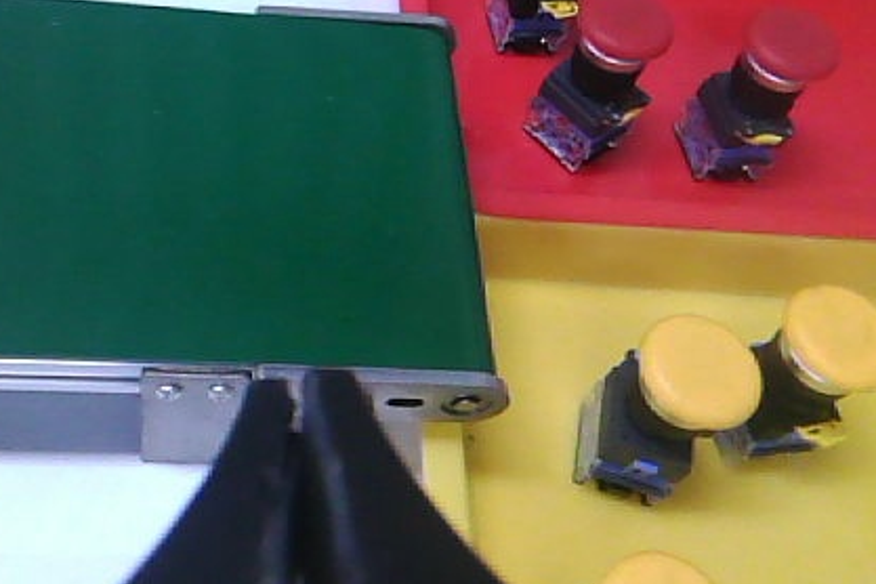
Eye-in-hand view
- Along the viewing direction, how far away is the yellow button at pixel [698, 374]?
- 31.7 centimetres
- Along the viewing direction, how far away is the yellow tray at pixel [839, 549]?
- 36.8 centimetres
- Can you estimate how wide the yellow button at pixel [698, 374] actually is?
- 3.7 centimetres
